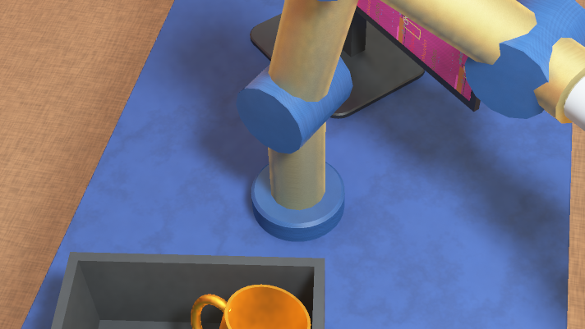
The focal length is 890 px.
Query: Need depth of the point at x=258, y=159 from the camera. Report lengths in cm. Leave out the unit.
Result: 113.8
Query: How far back from the lens is the mug near x=258, y=327? Report lengths in cm. Leave out the unit.
Result: 90.9
Query: Distance from camera to the point at x=559, y=183: does it exceed 200 centimeters? Answer yes or no.
Result: no
